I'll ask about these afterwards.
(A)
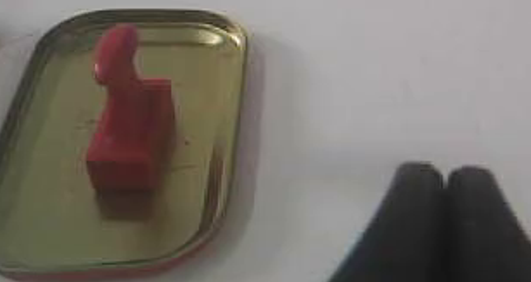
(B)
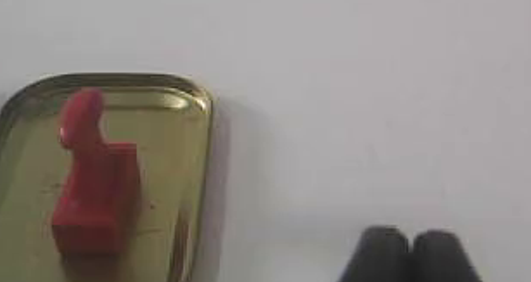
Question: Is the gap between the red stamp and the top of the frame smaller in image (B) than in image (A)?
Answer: no

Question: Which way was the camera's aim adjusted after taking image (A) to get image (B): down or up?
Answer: up

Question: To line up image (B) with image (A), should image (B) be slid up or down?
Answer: up

